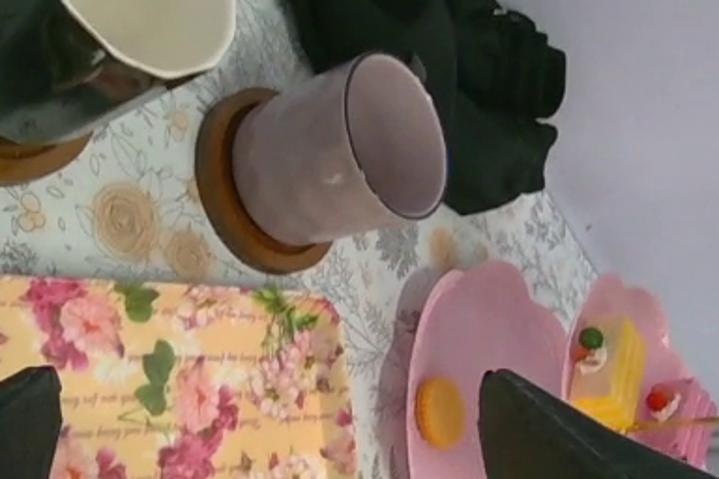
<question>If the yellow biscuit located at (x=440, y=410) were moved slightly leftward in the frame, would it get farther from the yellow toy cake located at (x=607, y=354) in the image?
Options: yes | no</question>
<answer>yes</answer>
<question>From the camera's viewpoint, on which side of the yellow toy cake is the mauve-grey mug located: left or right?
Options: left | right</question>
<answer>left</answer>
